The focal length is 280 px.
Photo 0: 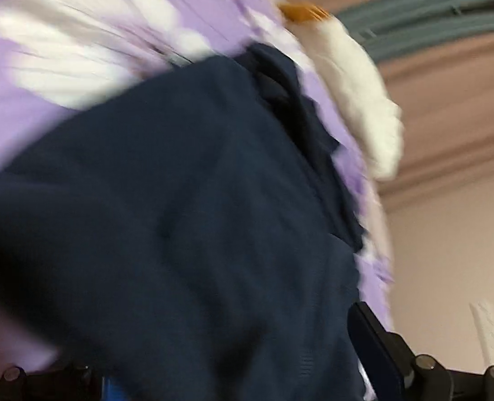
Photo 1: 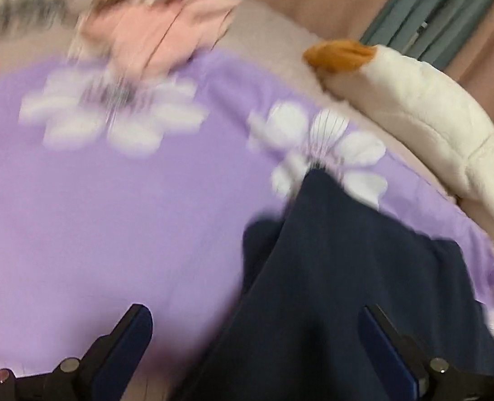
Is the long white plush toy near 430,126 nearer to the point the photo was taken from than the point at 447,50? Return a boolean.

True

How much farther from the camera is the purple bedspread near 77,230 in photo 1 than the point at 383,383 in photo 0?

12.2 cm.

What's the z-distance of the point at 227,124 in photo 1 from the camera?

Around 36.7 cm.

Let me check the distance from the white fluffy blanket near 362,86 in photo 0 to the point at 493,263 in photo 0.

Around 116.1 cm.

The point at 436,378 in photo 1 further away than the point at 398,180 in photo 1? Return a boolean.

False

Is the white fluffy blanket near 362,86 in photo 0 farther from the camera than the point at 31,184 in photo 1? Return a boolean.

True

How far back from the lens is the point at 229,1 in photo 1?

Around 40.1 cm.

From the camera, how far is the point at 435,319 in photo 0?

Around 100.4 cm.

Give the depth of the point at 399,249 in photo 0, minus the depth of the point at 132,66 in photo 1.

112.8 cm.

